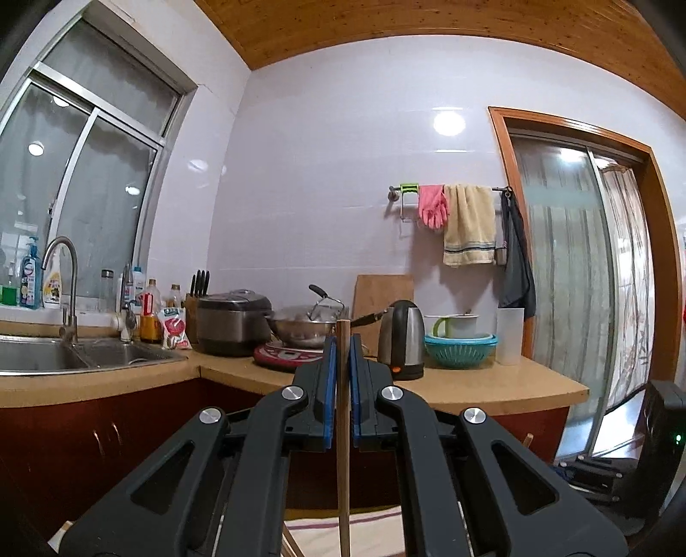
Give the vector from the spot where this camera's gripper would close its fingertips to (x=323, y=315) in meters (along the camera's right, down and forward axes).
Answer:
(-0.063, 0.090, 0.706)

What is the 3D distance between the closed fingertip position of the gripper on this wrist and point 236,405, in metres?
0.723

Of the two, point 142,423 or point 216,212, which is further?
point 216,212

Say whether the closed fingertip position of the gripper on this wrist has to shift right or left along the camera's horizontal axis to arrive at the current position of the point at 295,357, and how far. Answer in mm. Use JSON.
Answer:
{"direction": "left", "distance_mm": 143}

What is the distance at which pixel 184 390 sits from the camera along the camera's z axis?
0.640m

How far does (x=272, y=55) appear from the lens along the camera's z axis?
150.7 centimetres

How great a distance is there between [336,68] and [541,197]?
5.115 ft

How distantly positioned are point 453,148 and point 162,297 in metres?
1.546

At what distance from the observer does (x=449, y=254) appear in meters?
1.022

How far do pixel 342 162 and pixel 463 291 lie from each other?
34.34 inches

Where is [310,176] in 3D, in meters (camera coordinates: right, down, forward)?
(-0.171, -0.533, 1.327)

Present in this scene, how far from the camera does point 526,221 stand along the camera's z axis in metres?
0.956

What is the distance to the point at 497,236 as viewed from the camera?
98.7 centimetres

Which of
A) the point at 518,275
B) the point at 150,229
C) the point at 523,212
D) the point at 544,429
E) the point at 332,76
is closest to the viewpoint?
the point at 544,429

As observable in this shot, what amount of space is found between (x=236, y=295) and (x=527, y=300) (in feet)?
3.741

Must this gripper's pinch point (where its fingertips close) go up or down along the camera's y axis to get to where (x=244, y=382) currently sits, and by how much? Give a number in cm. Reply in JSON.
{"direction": "down", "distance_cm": 26.3}

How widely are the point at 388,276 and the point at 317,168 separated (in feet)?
2.273

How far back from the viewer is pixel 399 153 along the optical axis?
1202 millimetres

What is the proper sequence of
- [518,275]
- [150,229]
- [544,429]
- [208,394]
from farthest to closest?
1. [150,229]
2. [518,275]
3. [208,394]
4. [544,429]

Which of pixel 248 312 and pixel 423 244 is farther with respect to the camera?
pixel 423 244

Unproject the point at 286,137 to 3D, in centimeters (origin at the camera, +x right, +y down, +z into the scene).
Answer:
(-34.0, -83.9, 141.4)

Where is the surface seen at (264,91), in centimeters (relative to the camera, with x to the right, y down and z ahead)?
(-58.7, -138.8, 155.3)

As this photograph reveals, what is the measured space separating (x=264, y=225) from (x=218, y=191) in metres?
0.500

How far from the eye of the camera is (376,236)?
3.897 feet

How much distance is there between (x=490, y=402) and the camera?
1.559ft

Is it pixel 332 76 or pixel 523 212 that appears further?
pixel 332 76

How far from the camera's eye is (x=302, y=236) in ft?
4.245
